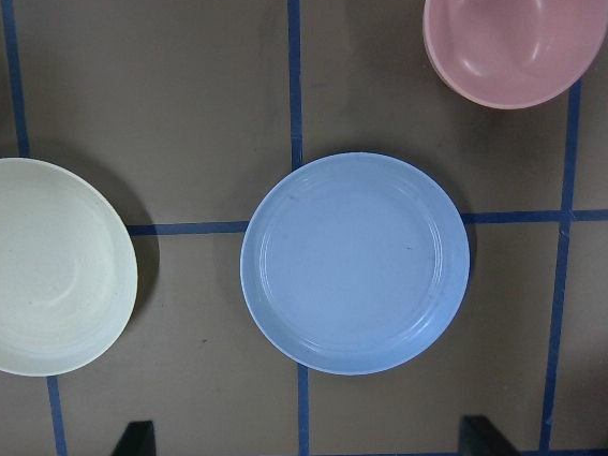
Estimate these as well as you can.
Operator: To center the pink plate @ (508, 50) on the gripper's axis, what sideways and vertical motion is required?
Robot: 18.9 cm right, 19.5 cm up
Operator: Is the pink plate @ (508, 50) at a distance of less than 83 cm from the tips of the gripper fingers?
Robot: Yes
